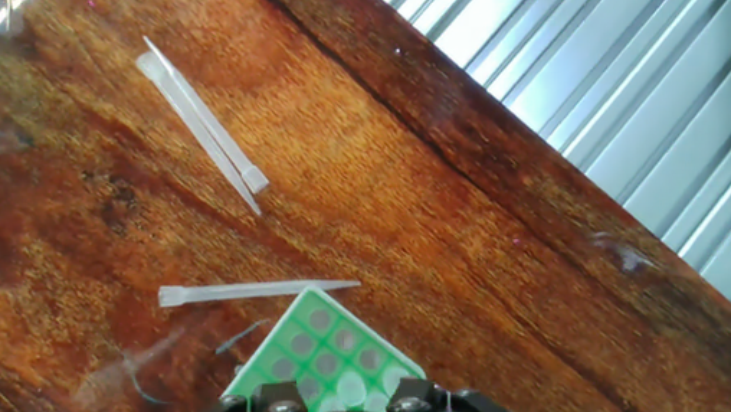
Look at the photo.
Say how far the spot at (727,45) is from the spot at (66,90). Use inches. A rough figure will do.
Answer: Around 21in.
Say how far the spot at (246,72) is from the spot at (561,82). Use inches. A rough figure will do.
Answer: Around 10in.
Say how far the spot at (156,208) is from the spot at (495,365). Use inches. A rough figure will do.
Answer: Around 11in.
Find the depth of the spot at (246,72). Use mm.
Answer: I'd estimate 516mm.
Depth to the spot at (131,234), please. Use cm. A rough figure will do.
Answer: Close to 50cm.
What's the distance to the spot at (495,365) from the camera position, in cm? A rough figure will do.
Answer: Looks like 50cm.
